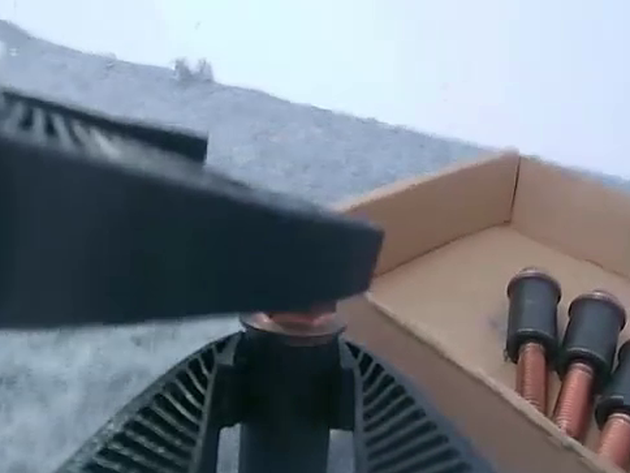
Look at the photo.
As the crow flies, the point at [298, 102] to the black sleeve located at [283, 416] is 406 mm.
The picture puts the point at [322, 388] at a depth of 112 mm.
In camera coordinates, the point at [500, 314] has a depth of 241 mm.
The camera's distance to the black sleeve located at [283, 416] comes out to 111 mm.
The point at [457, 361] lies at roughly 157 mm from the camera.
